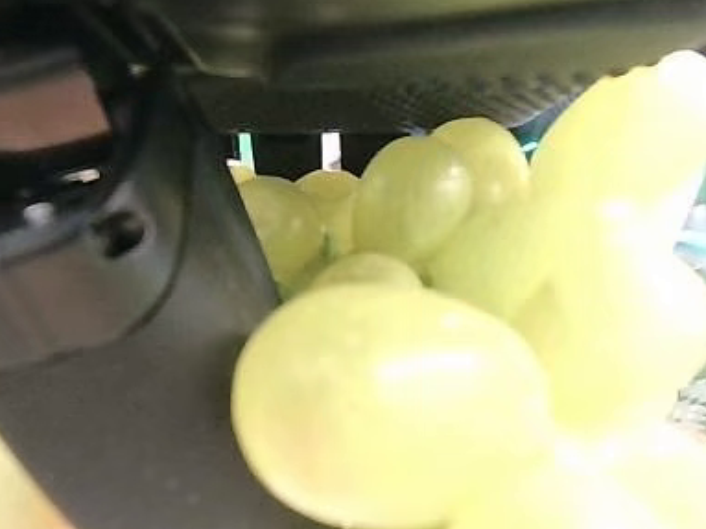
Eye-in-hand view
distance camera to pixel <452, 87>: 73 millimeters
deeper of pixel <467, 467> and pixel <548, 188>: Pixel <548, 188>
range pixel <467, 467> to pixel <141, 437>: 39 millimeters
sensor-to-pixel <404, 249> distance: 88 millimeters
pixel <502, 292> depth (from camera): 73 millimeters
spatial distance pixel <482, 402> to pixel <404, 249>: 35 millimeters
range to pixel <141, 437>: 66 millimeters
